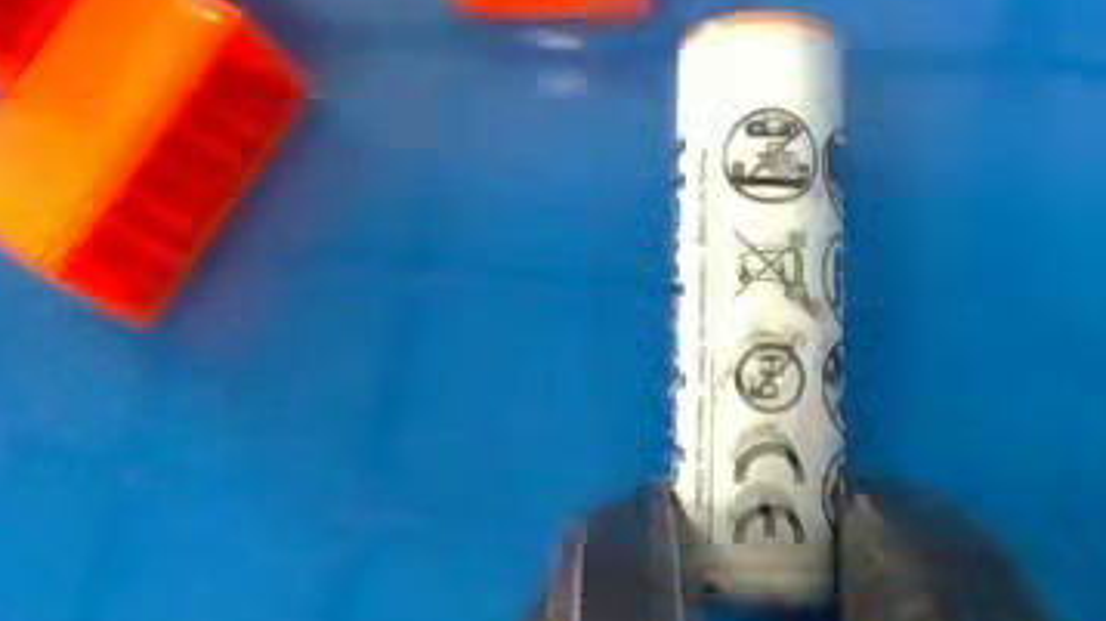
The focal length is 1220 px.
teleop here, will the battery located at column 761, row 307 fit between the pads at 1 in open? Yes.
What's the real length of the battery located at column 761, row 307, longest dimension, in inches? About 1.9 in.
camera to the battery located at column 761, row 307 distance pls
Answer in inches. About 3.8 in.
